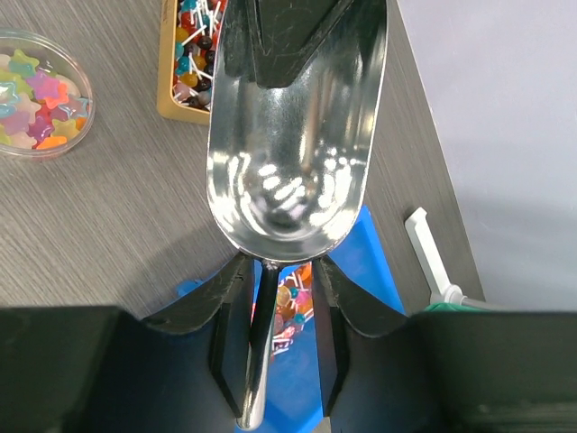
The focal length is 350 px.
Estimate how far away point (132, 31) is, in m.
0.326
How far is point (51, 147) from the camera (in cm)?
25.6
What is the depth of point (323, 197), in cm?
13.3
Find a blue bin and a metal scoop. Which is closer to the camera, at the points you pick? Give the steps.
Blue bin: at (293, 410), depth ~ 33.6 cm
Metal scoop: at (297, 89), depth ~ 12.9 cm
Compare the depths: 12.9 < 33.6
Answer: metal scoop
